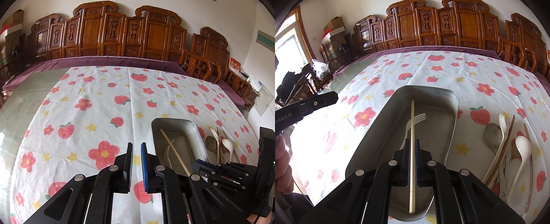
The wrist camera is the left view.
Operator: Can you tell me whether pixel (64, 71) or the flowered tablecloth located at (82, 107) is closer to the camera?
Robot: The flowered tablecloth located at (82, 107)
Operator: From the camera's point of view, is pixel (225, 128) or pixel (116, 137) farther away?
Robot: Pixel (225, 128)
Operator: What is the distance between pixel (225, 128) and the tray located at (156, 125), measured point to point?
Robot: About 12.7 inches
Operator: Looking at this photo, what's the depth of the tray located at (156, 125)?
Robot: About 10.4 inches
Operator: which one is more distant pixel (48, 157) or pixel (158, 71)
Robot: Pixel (158, 71)
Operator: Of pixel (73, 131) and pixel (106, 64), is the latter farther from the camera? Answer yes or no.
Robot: Yes
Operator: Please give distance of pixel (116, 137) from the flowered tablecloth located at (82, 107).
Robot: About 6.0 inches
